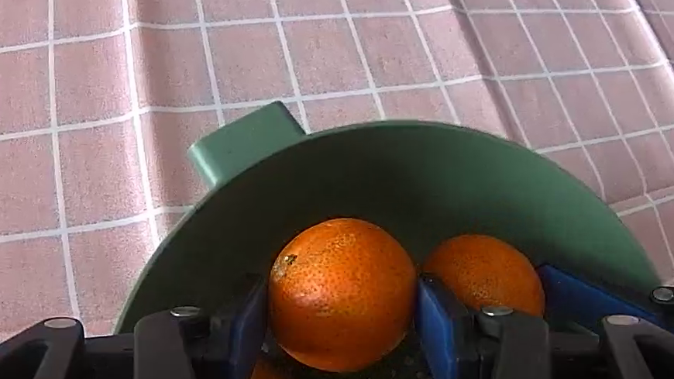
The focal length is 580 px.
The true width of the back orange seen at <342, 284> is 3.5 cm.
